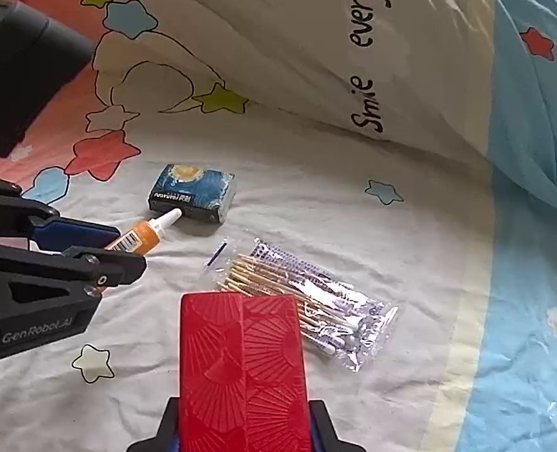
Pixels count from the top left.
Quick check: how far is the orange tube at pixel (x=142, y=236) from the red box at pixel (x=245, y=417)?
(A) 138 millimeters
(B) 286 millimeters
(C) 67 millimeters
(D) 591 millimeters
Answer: A
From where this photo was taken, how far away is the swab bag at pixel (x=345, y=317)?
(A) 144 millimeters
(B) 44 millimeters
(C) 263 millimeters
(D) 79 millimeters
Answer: C
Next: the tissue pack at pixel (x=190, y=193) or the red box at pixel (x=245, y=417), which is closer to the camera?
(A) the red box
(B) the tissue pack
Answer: A
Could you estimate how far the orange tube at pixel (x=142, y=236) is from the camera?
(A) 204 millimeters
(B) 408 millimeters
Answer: A
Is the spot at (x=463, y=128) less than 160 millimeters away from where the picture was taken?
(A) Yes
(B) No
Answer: B
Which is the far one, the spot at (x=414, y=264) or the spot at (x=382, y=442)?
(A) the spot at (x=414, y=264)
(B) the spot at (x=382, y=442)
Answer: A
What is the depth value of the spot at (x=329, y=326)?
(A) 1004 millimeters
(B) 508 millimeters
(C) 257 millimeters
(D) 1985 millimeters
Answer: C
